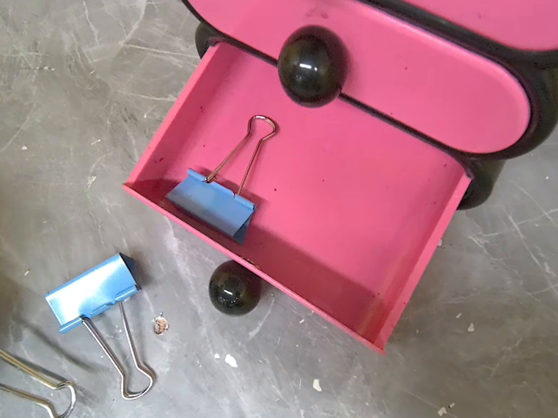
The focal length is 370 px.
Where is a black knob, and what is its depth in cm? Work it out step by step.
Location: (313, 57)
Opposite edges: (277, 66), (346, 66)
Size in pixels = 346 - 277 = 69 px
True size: about 2.9 cm
Depth = focal length * true size / size in pixels = 370 * 2.9 / 69 = 15.6 cm
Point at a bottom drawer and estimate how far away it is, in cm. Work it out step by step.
Location: (356, 192)
Opposite edges: (173, 106), (427, 262)
Size in pixels = sqrt((427 - 173)^2 + (262 - 106)^2) = 298 px
True size: about 17.2 cm
Depth = focal length * true size / size in pixels = 370 * 17.2 / 298 = 21.4 cm
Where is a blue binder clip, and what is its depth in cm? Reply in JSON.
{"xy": [107, 285], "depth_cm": 22.4}
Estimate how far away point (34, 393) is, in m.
0.226
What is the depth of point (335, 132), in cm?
24.4
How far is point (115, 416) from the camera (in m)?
0.221
